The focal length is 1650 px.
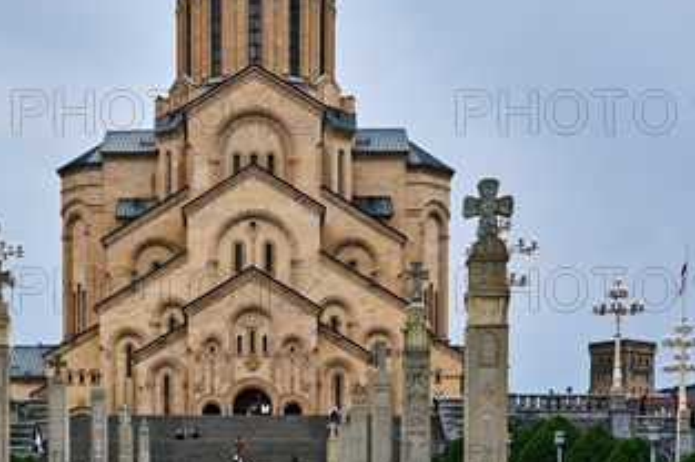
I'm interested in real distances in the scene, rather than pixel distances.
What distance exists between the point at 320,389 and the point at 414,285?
27.2 metres

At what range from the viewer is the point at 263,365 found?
176ft

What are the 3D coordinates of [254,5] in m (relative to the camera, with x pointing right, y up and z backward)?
(-3.38, 8.20, -59.88)

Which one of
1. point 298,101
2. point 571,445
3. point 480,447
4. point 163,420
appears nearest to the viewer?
point 480,447

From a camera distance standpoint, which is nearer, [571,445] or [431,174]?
[571,445]

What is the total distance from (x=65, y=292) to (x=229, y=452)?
19.4 meters

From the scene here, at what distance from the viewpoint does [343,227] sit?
5917 cm

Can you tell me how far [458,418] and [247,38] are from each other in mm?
16435

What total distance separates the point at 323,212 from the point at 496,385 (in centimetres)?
3900

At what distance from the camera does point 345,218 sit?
59262 mm

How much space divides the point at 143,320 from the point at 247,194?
568 centimetres

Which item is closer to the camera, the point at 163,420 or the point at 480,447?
the point at 480,447

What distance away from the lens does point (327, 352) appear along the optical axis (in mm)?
53764

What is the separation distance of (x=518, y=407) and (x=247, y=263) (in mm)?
10586

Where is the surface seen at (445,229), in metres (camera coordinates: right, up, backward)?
(3.72, 0.05, -63.69)

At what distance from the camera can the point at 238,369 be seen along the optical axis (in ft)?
175

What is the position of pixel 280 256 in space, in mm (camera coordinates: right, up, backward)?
(-2289, -878, -56862)

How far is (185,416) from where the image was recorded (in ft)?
165

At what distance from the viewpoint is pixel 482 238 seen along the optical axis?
60.1 ft

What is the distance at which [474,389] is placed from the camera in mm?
18091

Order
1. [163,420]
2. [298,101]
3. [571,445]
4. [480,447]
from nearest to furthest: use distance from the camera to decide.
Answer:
[480,447], [571,445], [163,420], [298,101]

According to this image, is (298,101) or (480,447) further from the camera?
(298,101)

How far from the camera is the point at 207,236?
56.6 m
